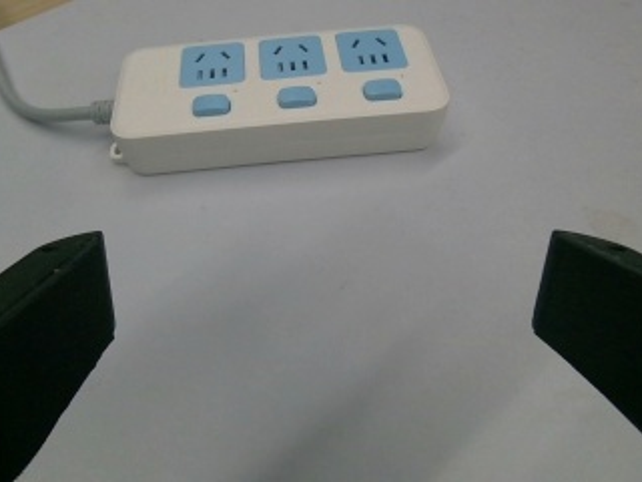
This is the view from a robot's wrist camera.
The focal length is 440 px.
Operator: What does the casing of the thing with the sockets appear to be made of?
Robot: Hard plastic
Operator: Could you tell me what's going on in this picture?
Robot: A white power strip with blue sockets and switches rests on a pale surface, with two dark gripper fingers reaching in from the sides.
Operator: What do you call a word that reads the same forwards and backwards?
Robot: A palindrome
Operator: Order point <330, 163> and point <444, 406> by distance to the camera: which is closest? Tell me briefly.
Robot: Point <444, 406>, by the look of it.
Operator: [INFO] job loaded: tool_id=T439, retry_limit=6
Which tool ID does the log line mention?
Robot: The log line gives the tool ID as T439.
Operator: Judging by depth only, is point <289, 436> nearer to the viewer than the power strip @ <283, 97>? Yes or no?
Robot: Yes.
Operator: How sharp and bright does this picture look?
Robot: It looks a bit soft and grainy, with fairly dim, muted lighting.
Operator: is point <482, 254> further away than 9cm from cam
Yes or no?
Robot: Yes.
